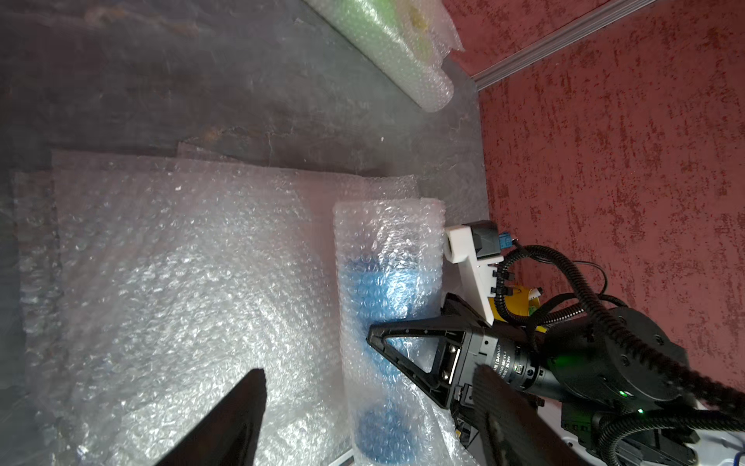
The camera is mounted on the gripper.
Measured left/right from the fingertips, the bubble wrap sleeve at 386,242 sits 1.3 cm to the right.
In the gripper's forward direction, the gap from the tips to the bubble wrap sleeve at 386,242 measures 11.8 cm.
